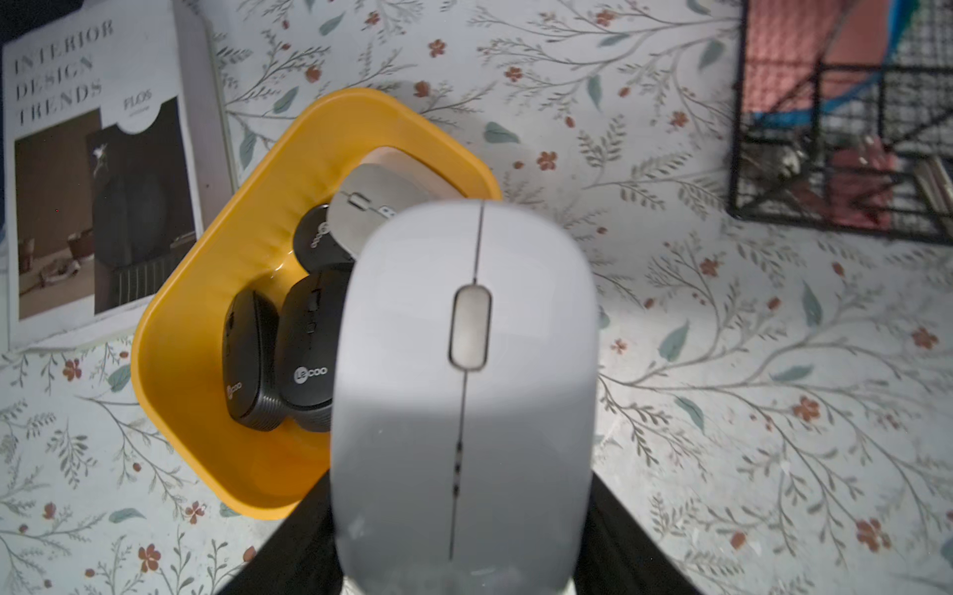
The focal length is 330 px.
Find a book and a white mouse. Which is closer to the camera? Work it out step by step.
Book: at (120, 180), depth ≈ 26.8 cm
White mouse: at (464, 418), depth ≈ 6.4 cm
Depths: 6.4 < 26.8
Answer: white mouse
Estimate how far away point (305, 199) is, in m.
0.252
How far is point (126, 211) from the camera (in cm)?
26.3
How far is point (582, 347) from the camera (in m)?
0.066
